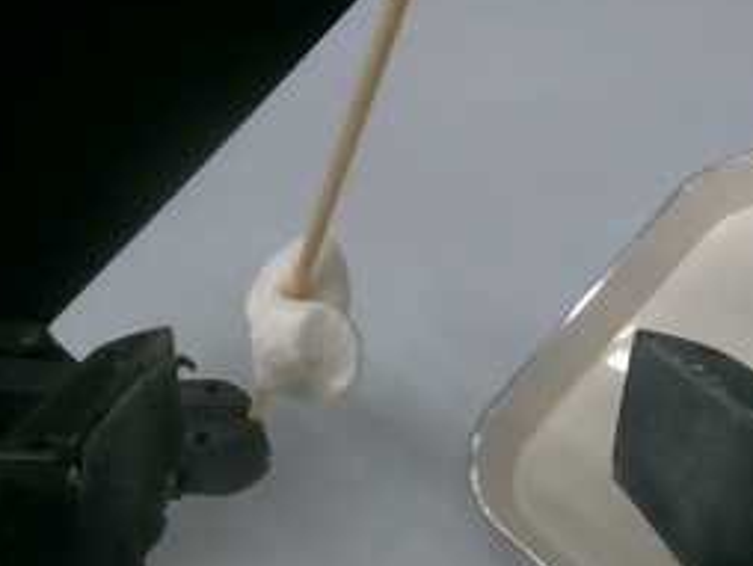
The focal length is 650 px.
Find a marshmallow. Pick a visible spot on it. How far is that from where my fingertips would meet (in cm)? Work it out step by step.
Where the fingertips would meet: pixel (384, 375), depth ≈ 11.2 cm
Marshmallow: pixel (306, 339), depth ≈ 12.7 cm
Forward = object depth − fingertip depth = 12.7 − 11.2 = 1.5 cm
Right of the fingertips ≈ -1.4 cm
Down from the fingertips ≈ -0.6 cm
Distance = √(forward² + right² + down²) = √(1.5² + (-1.4)² + (-0.6)²) = 2.1 cm
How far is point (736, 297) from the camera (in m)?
0.199
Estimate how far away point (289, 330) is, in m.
0.127
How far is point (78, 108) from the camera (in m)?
0.774
